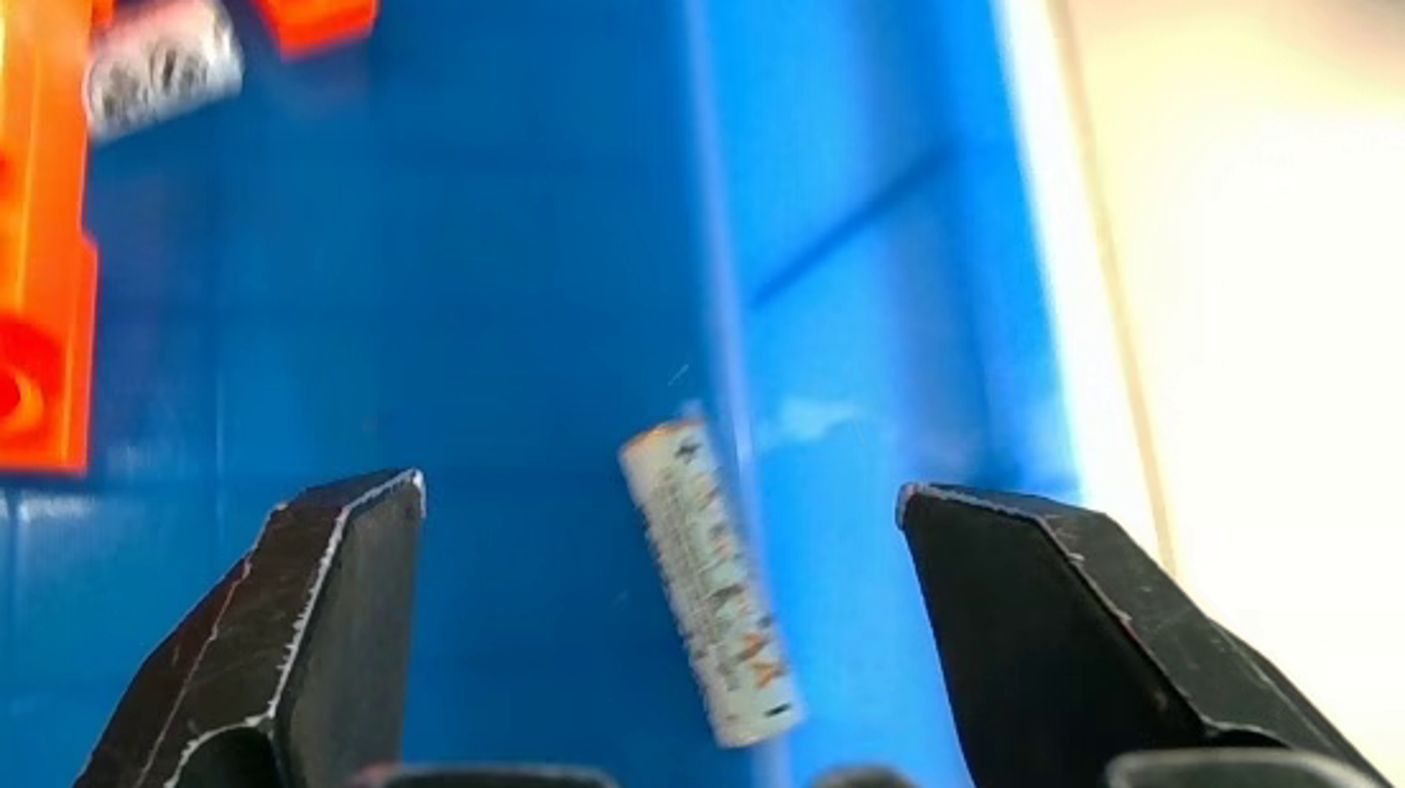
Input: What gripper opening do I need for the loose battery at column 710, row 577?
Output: 1.3 cm
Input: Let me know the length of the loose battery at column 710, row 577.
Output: 5.0 cm
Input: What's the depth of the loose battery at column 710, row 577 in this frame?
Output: 15.1 cm
